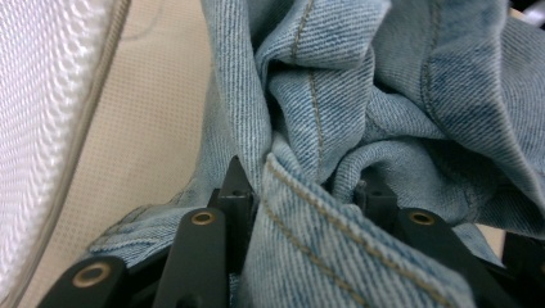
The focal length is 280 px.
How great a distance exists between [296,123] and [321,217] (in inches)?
1.20

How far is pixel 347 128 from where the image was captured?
3.20 inches

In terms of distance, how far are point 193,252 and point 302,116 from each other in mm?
46

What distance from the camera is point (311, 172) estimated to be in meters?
0.080

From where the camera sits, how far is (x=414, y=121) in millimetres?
89

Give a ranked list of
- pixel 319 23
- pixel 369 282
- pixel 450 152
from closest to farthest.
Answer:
pixel 369 282 → pixel 319 23 → pixel 450 152

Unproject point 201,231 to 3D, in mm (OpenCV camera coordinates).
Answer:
(-18, 20, 70)

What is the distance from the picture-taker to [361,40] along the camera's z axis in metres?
0.074

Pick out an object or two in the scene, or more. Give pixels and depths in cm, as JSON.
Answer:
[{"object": "denim", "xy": [359, 96], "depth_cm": 8.1}]

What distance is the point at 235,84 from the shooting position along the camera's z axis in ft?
0.275

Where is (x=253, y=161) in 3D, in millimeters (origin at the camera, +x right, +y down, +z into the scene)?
(-5, 2, 85)

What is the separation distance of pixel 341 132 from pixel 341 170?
0.048 ft

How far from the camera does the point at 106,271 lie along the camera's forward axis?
60mm

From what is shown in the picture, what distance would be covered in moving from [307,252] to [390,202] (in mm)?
39

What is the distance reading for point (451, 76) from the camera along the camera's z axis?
83 millimetres

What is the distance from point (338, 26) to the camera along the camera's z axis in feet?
0.240

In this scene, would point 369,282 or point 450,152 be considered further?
point 450,152

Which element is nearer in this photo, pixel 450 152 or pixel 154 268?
pixel 154 268
